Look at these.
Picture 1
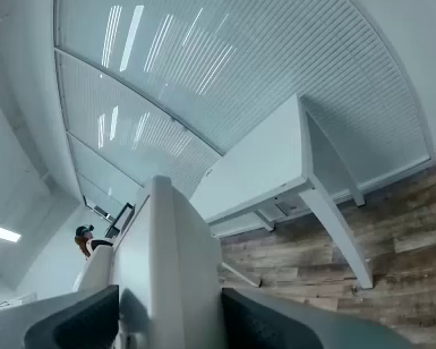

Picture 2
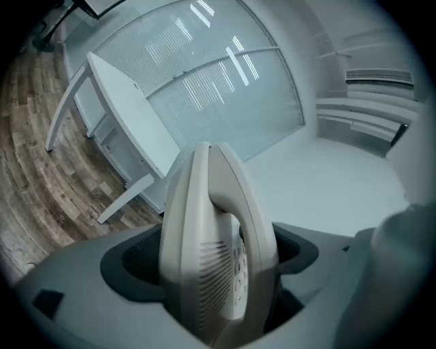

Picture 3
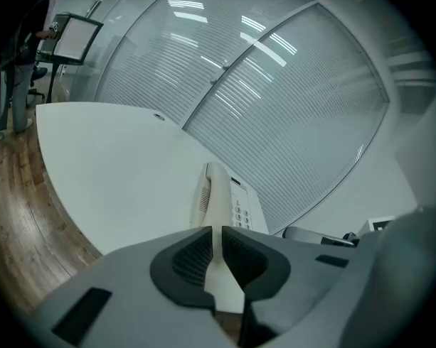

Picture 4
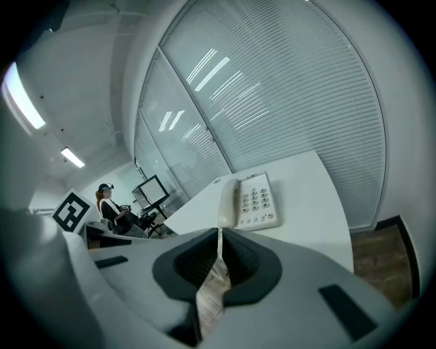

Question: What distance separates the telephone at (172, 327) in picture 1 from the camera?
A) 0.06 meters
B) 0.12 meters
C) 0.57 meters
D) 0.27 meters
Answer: A

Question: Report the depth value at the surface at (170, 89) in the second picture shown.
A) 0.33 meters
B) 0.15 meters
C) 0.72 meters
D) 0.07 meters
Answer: C

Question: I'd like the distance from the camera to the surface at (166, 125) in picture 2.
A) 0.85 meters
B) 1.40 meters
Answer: A

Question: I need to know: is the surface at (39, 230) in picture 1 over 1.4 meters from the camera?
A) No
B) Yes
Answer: B

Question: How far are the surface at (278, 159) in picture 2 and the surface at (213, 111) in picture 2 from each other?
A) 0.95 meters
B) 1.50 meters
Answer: A

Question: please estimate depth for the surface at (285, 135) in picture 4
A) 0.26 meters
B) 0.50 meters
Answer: B

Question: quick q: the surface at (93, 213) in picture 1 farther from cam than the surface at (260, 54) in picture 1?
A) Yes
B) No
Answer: A

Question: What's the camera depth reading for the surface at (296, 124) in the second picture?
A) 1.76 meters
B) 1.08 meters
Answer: B

